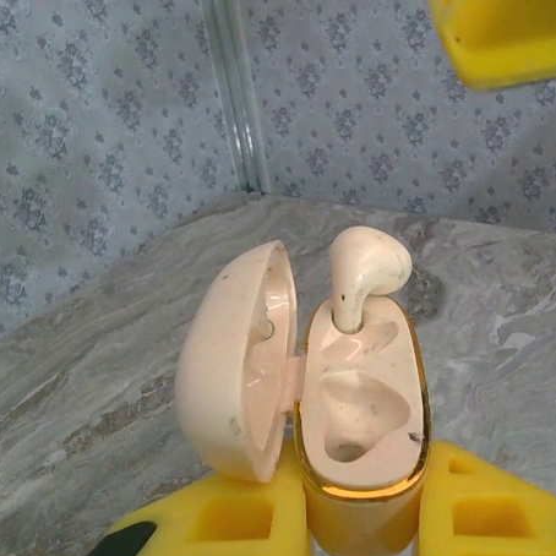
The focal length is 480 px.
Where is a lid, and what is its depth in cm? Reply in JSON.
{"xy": [239, 345], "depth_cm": 7.3}
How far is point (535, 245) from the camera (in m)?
0.592
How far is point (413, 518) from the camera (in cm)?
7.5
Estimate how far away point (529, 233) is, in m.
0.617
